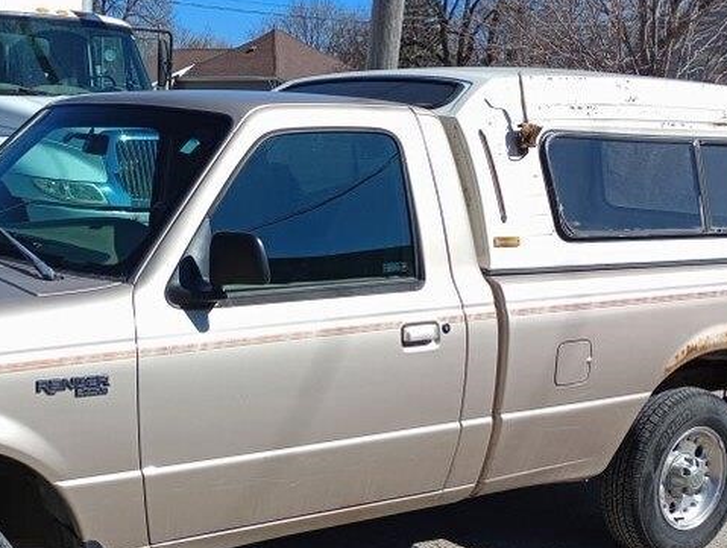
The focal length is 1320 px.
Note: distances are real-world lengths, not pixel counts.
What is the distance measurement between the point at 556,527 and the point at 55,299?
3.27 m

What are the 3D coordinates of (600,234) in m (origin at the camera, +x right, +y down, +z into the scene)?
(0.94, -0.15, 5.45)

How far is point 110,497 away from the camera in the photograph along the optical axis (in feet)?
12.9

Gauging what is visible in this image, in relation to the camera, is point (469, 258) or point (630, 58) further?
point (630, 58)

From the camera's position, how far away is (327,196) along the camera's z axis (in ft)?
15.2

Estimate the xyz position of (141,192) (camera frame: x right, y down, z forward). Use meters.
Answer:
(-0.75, -0.28, 4.43)

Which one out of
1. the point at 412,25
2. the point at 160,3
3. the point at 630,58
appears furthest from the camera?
the point at 160,3

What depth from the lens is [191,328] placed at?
13.4ft

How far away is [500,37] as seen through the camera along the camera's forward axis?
19.7 m

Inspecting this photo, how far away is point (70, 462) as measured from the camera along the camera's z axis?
383 centimetres

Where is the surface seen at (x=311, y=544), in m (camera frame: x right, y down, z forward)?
(-0.23, 1.19, 5.77)

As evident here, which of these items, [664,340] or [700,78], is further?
[700,78]

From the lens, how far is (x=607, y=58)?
1426 centimetres

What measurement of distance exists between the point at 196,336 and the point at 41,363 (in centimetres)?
54

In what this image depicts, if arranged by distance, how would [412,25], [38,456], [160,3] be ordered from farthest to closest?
[160,3] > [412,25] > [38,456]

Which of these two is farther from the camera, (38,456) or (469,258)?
(469,258)

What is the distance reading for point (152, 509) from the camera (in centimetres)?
406

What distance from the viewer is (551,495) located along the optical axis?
6923mm

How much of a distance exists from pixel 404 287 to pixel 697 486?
6.66ft

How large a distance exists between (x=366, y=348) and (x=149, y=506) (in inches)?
37.4

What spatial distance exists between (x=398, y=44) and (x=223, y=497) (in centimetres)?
779

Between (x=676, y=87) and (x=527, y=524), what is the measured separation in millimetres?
2113

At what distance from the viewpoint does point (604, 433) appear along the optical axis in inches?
217
